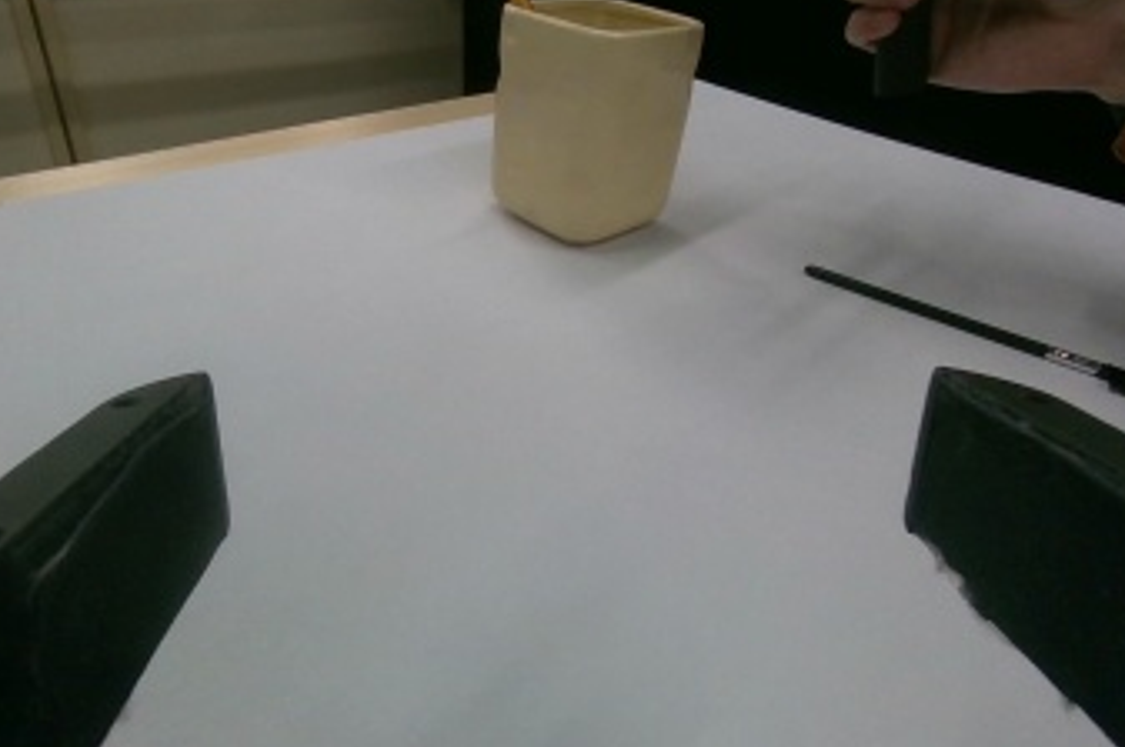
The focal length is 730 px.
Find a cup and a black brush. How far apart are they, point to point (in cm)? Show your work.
Cup: at (595, 115), depth ≈ 34.7 cm
Black brush: at (989, 338), depth ≈ 34.4 cm
Difference across the image ≈ 21.7 cm
Depth difference = 34.7 − 34.4 = 0.3 cm
Distance = √(difference across the image² + depth difference²) = √(21.7² + 0.3²) = 21.7 cm
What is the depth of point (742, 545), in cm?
22.8
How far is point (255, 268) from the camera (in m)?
0.348
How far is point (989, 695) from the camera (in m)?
0.191
